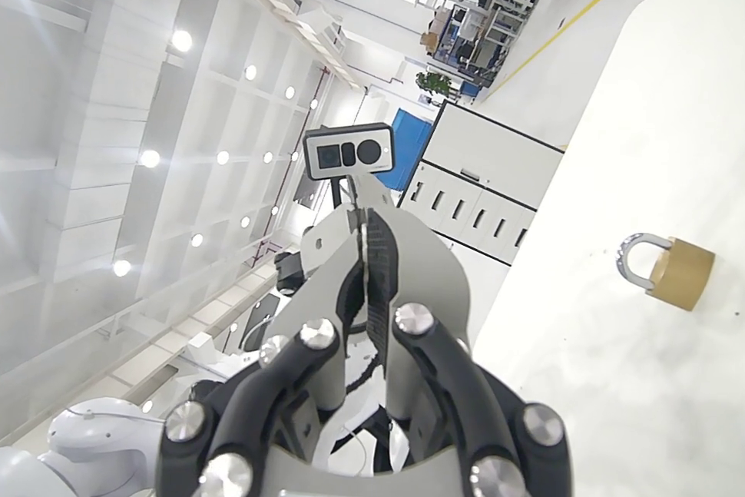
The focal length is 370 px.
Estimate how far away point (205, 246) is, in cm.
556.0
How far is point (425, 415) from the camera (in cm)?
8.2
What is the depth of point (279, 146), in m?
6.366
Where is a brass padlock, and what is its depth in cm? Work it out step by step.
Location: (683, 266)
Edge pixels: (651, 295), (673, 238)
Size in pixels = √((673 - 651)² + (295 - 238)²) = 61 px
Real size ≈ 4.3 cm
Distance from the camera = focal length · real size / size in pixels = 370 · 4.3 / 61 = 26.1 cm
